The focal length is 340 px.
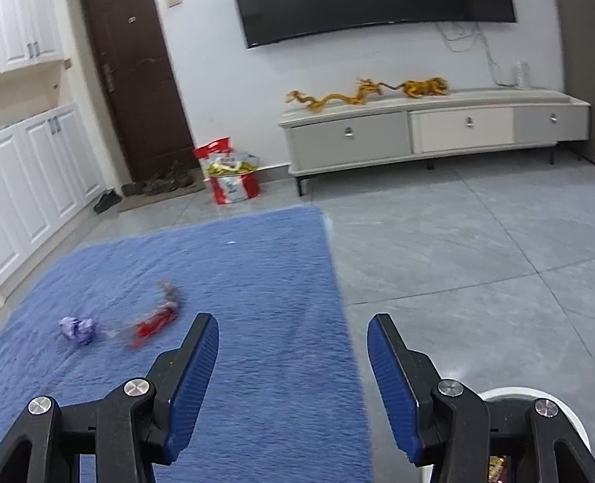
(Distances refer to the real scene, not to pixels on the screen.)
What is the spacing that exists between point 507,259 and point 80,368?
118.2 cm

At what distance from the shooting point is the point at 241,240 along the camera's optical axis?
0.50m

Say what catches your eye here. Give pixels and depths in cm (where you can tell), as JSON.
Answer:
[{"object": "rug", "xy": [229, 290], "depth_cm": 40.3}, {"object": "white bin", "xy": [574, 420]}, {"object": "purple wrapper", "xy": [78, 329], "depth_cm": 35.4}, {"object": "red bag", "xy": [229, 183], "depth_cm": 185.5}, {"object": "TV cabinet", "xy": [430, 128], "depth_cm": 153.1}, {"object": "brown door", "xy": [131, 73], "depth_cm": 230.5}]

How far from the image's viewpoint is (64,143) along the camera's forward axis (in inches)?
82.85

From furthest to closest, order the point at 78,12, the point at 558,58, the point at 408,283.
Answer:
the point at 78,12
the point at 558,58
the point at 408,283

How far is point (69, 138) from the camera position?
2.16m

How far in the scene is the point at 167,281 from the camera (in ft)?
1.46

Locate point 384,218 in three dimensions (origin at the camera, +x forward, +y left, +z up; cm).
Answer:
(140.8, -36.5, 9.7)

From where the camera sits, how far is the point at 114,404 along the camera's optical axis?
0.219ft

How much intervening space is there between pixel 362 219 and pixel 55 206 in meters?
2.10

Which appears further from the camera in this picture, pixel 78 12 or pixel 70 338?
pixel 78 12

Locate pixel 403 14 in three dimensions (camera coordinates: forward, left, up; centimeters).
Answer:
(142.0, -55.5, 116.9)

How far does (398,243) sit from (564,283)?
62.7 cm

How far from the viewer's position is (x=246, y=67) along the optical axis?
1693 millimetres

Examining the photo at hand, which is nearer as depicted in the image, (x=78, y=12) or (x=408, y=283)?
(x=408, y=283)

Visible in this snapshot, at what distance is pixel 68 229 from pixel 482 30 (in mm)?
3041

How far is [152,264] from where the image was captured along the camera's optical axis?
0.50 m

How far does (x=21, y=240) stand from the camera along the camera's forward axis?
166.3 centimetres
